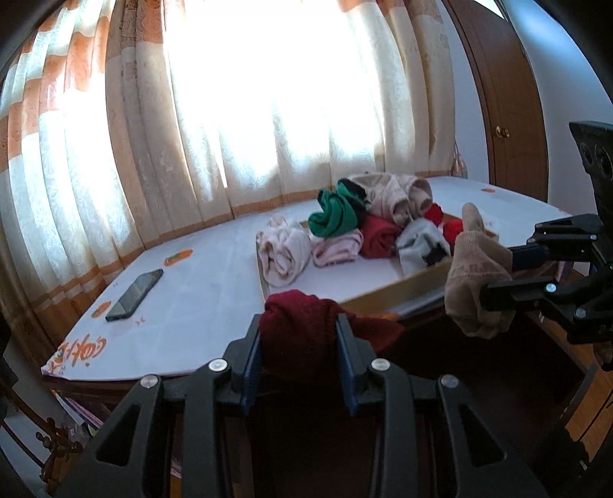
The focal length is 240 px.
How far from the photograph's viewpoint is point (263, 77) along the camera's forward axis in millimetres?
492

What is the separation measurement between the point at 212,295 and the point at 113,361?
0.168 m

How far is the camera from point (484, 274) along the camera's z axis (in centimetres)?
10.6

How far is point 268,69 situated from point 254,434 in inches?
30.37

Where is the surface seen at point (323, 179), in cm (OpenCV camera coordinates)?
(7.3, -24.8, 68.1)

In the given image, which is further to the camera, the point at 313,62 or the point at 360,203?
the point at 313,62

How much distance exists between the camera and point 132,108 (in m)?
0.436

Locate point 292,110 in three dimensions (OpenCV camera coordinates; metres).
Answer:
(-0.022, -0.419, 0.554)

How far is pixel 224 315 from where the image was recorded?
25.5 centimetres

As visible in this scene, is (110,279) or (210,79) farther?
(110,279)

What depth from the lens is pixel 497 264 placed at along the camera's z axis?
0.105m

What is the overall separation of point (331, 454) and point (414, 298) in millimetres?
210

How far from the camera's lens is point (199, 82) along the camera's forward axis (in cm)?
46.1

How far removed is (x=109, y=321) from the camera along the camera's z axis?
29.1cm

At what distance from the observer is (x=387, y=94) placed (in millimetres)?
548

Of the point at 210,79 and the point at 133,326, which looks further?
the point at 210,79

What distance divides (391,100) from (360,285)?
2.106 feet

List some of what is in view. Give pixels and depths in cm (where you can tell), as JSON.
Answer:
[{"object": "dark red garment", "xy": [303, 326], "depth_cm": 10.1}, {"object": "tan knitted garment", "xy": [475, 276], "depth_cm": 11.0}, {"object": "shallow cardboard drawer tray", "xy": [387, 297], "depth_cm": 20.1}, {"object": "wooden door", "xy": [510, 115]}, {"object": "black phone", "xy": [134, 295], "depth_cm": 34.9}, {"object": "white tablecloth", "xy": [199, 291], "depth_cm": 32.0}]
